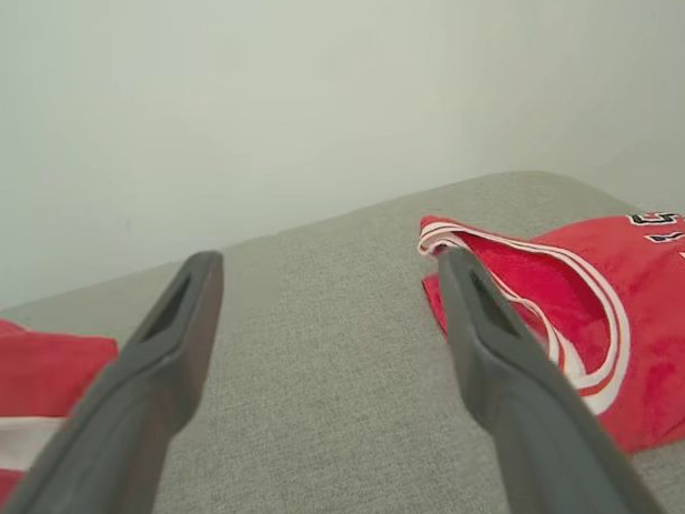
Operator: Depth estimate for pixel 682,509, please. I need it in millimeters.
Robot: ~216 mm
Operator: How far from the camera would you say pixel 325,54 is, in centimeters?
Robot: ~62.0 cm
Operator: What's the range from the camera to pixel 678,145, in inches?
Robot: ~29.2 in
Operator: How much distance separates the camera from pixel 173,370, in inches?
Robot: ~3.3 in
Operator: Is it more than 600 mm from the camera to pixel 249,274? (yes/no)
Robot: No
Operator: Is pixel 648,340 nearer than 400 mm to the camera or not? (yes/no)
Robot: Yes
